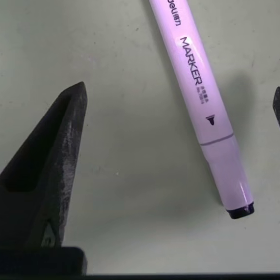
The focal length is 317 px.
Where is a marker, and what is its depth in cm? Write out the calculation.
Position in the image: (192, 70)
Opposite edges: (175, 76), (209, 64)
Span in the image = sqrt((209 - 175)^2 + (76 - 64)^2) = 36 px
Real span: about 1.5 cm
Depth = focal length * real span / span in the image = 317 * 1.5 / 36 = 13.2 cm
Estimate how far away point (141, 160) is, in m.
0.154
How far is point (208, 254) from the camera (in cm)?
15.5
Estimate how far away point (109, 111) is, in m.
0.153
